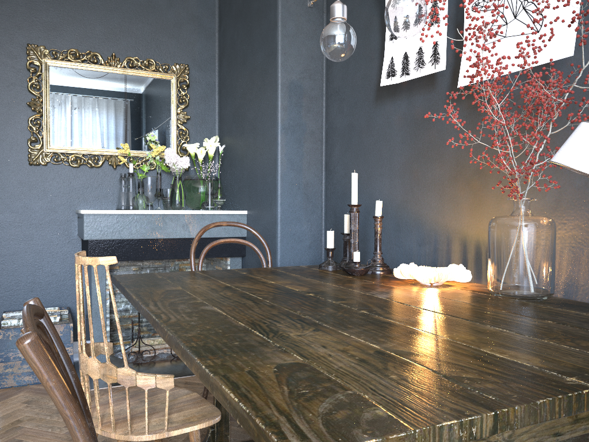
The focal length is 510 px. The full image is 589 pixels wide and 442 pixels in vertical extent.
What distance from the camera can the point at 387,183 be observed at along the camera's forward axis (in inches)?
96.2

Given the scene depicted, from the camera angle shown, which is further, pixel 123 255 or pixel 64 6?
pixel 64 6

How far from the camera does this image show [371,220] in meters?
2.57

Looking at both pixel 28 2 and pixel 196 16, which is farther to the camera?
pixel 196 16

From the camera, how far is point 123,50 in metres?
3.53

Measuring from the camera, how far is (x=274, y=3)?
2.89m

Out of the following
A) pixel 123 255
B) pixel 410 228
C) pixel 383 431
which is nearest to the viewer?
pixel 383 431

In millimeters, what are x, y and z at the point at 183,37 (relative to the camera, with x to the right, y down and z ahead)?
(-807, -1392, 3700)

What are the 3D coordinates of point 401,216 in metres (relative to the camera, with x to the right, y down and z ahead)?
(0.49, -0.06, 2.35)

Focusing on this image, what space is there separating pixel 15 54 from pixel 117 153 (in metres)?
0.85

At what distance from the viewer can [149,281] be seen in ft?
5.81

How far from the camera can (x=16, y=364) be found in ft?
9.13

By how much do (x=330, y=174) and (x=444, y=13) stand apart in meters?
1.17

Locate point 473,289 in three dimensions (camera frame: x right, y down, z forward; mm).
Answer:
(575, 193, 1637)

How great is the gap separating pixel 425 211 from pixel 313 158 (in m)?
0.95

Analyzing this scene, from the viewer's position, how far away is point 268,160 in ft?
9.78

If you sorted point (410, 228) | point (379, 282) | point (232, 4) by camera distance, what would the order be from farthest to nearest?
point (232, 4) → point (410, 228) → point (379, 282)

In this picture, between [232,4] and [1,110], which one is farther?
[232,4]

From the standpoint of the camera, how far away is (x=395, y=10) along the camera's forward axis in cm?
129

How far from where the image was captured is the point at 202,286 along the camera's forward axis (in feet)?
5.48

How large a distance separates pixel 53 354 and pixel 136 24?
125 inches

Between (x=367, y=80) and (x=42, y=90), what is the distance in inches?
83.3

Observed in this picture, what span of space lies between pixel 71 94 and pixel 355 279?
252cm
